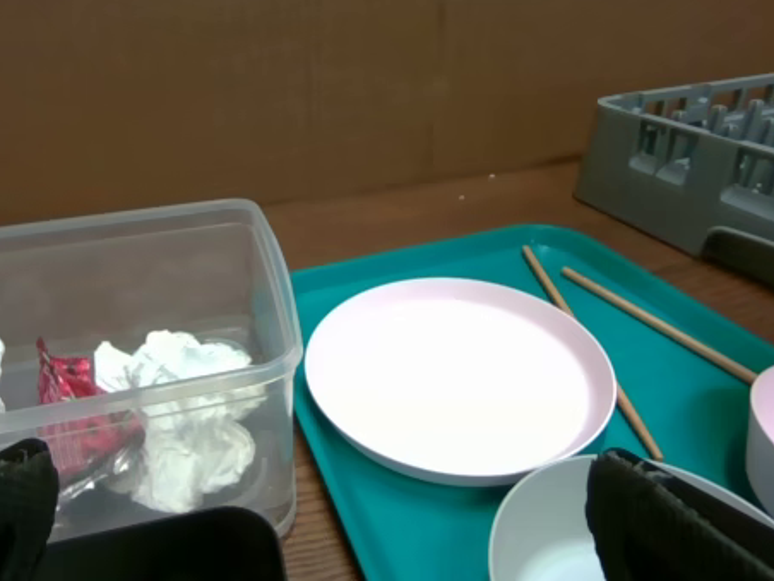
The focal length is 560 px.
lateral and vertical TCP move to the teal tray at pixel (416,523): right: 4.6 cm; down: 15.7 cm
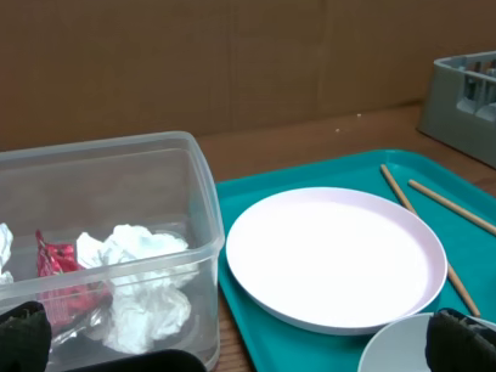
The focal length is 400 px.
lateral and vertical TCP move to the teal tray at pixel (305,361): right: 4.6 cm; down: 15.7 cm
